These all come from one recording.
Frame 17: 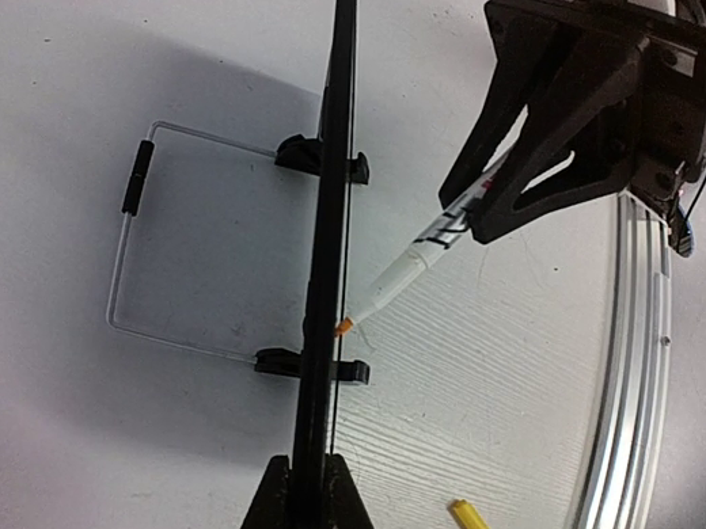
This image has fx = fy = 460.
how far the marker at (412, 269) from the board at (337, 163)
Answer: 2.2 inches.
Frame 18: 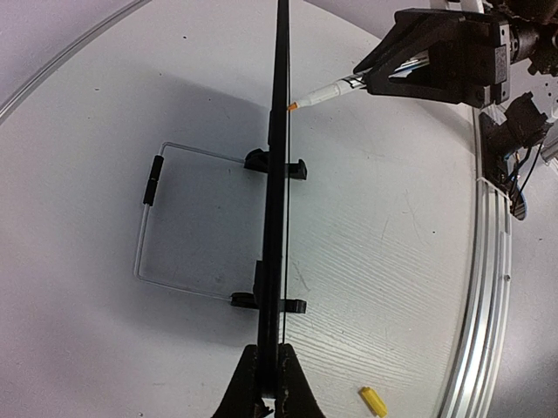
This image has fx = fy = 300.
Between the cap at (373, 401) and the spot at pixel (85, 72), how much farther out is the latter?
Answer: 3.6 inches.
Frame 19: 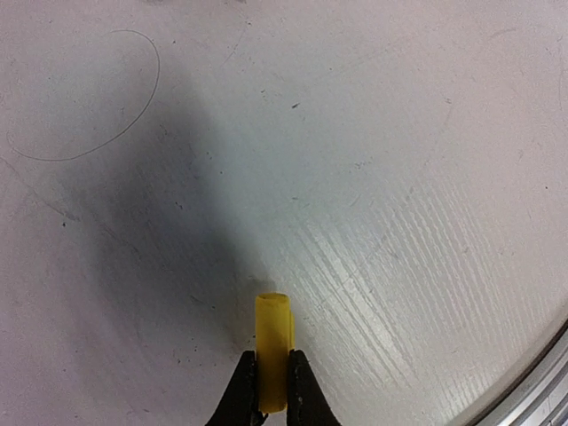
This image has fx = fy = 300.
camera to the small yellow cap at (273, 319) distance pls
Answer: 3.5 inches.
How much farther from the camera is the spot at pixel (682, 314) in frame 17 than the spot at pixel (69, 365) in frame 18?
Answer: 9.8 inches.
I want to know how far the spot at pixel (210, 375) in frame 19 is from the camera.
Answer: 4.2 inches.
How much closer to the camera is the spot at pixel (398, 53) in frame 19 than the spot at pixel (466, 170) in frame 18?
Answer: 13.4 inches.
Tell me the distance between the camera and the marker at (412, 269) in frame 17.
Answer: 5.7 inches.
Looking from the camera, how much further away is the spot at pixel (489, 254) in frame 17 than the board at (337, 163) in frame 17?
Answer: 11.5 inches.
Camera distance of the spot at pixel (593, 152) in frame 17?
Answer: 6.4 inches.
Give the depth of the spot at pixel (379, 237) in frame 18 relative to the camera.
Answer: 13.9 inches.
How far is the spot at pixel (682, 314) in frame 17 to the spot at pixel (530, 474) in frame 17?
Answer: 12.0 inches.
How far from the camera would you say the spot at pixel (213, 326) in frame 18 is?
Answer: 10.5 inches.
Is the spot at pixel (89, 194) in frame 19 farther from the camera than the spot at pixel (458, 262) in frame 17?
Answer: No.
